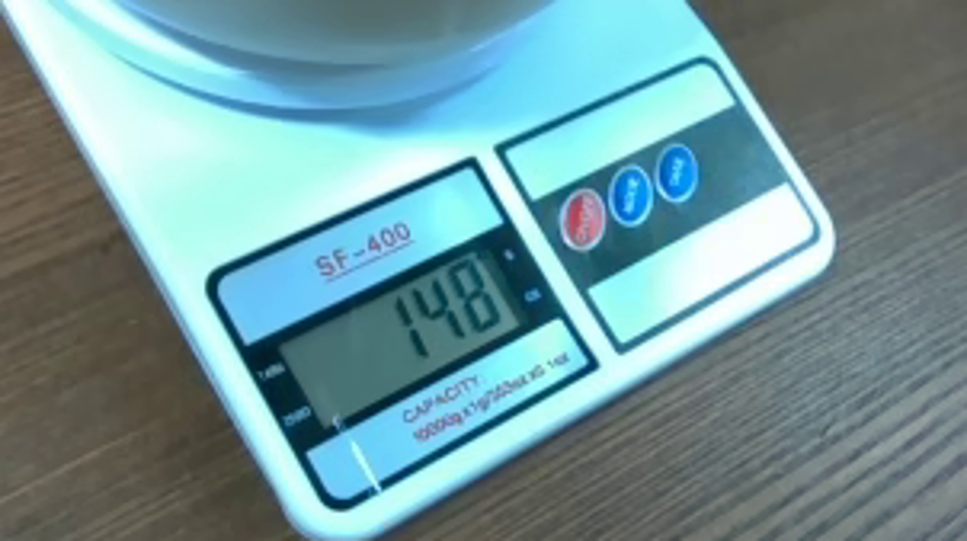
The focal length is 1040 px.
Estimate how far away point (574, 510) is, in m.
0.235
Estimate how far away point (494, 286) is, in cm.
22.9
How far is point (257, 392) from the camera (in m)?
0.208
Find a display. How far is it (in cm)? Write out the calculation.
Location: (440, 312)
Edge pixels: (301, 386), (505, 285)
Apparent span = sqrt((505 - 301)^2 + (386 - 285)^2) = 228 px
Physical span: about 5.0 cm
Depth = focal length * physical span / apparent span = 1040 * 5.0 / 228 = 22.8 cm
